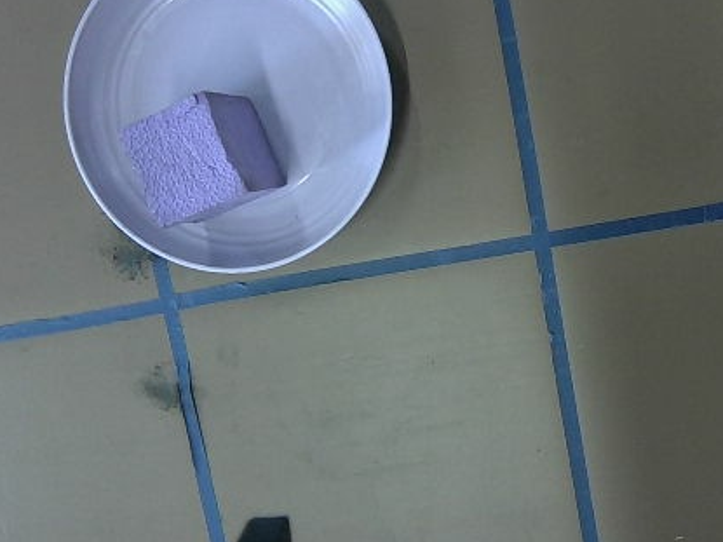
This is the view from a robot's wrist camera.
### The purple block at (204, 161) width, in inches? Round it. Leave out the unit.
3

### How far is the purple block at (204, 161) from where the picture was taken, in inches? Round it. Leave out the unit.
17

